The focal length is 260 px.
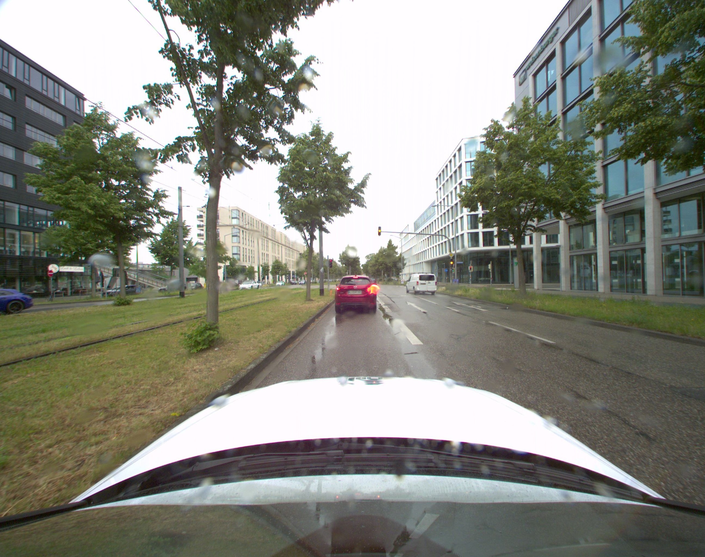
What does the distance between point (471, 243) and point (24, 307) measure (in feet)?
180

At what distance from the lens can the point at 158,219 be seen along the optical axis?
17106 mm

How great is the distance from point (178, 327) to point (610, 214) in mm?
32320

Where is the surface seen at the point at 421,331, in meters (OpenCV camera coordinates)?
(1.82, 1.53, 7.45)

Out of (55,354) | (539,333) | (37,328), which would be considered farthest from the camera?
(37,328)

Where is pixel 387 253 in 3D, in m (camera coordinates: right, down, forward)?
(7.86, -5.88, 67.94)

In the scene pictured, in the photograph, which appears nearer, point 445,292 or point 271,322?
point 271,322

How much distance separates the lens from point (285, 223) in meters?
17.5

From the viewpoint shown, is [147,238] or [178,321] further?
[147,238]

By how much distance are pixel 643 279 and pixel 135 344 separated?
31.3 metres

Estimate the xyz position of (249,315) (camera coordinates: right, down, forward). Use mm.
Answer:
(-4316, 1502, 10494)

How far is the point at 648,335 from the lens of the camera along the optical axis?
6.64m

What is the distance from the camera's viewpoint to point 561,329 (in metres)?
7.34

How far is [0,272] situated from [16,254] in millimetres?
7301

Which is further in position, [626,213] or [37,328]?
[626,213]

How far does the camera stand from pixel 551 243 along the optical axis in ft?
155

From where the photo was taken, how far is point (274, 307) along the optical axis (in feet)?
43.3

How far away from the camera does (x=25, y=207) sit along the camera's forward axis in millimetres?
30912

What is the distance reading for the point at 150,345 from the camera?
5.85 metres

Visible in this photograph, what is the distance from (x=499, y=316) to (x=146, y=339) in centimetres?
1129

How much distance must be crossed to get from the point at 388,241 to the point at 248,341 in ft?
218

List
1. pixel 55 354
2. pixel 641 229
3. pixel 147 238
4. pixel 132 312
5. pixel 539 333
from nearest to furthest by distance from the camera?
pixel 55 354 < pixel 539 333 < pixel 132 312 < pixel 147 238 < pixel 641 229

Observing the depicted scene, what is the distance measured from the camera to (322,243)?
20.4 meters
